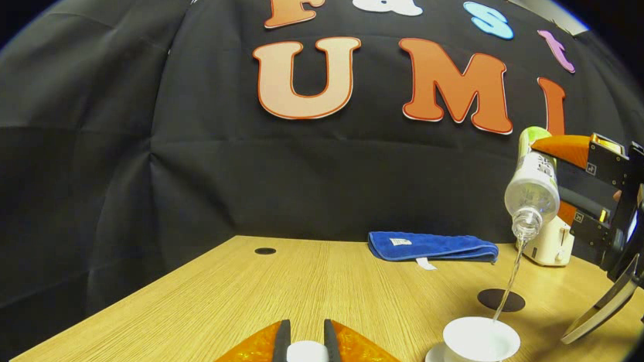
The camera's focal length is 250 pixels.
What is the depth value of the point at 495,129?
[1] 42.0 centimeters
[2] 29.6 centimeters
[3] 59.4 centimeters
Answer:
3
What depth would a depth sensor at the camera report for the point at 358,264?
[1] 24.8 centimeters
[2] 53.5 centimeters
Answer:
2
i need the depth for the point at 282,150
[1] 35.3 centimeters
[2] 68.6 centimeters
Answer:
2
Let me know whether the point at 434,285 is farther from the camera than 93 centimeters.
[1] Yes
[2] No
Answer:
2
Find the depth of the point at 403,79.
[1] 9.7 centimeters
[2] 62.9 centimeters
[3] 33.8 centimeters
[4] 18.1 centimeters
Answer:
2
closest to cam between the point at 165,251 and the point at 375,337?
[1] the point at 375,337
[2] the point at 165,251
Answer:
1
